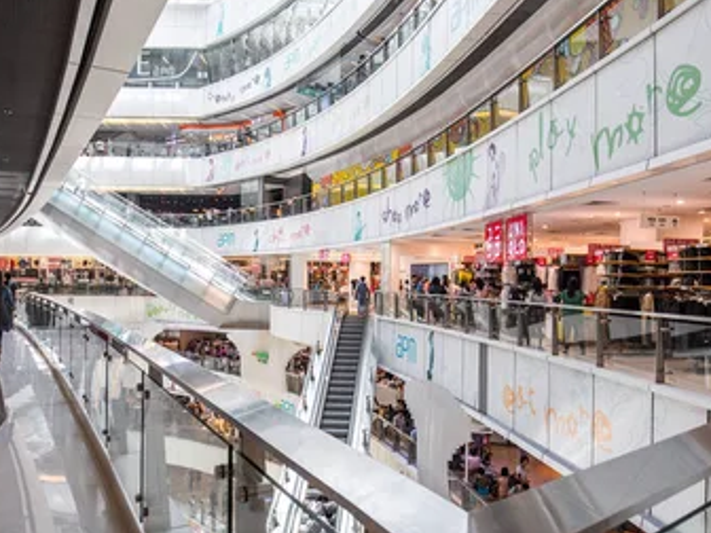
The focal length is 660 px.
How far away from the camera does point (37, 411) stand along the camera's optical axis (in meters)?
6.68

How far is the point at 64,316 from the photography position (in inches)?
326

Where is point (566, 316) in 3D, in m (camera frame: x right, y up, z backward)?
(2.69, -0.64, -8.30)

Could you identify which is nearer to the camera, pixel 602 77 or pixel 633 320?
pixel 633 320

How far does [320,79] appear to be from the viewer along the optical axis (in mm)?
28752

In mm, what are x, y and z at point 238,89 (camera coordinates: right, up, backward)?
(-5704, 8600, -32140)

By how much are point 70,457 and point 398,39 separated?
50.7 ft

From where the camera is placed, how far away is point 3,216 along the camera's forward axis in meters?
17.2

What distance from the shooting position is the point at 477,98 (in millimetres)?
17541

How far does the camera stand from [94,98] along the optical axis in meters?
6.32

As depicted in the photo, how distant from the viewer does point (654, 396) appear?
22.4 feet

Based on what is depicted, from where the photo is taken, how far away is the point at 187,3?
35.1 m

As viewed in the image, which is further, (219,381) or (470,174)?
(470,174)

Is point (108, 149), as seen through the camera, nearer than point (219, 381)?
No

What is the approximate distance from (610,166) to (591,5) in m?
5.39

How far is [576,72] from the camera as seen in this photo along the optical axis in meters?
9.23

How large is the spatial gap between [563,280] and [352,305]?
757cm

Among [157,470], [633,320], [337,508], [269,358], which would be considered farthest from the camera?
[269,358]

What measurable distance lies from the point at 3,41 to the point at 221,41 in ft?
101

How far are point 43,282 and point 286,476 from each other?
30850mm

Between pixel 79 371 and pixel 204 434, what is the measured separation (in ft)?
15.8

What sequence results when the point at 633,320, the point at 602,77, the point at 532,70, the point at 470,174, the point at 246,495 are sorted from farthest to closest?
1. the point at 470,174
2. the point at 532,70
3. the point at 602,77
4. the point at 633,320
5. the point at 246,495

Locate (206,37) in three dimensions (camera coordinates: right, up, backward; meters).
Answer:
(-7.81, 12.05, -34.69)
